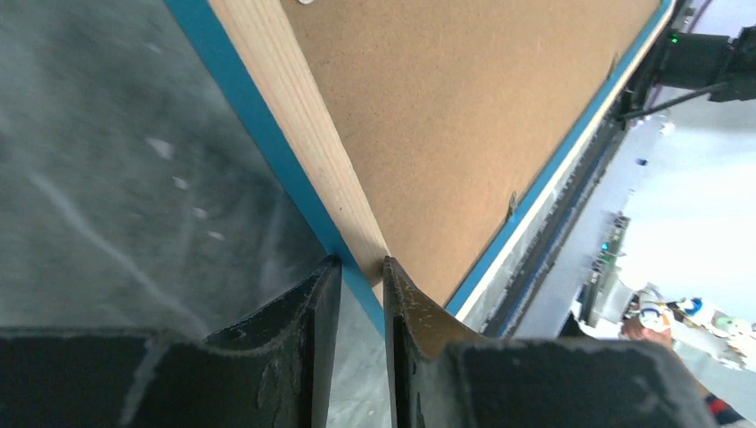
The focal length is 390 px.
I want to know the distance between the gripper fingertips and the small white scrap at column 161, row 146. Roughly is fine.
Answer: 0.08 m.
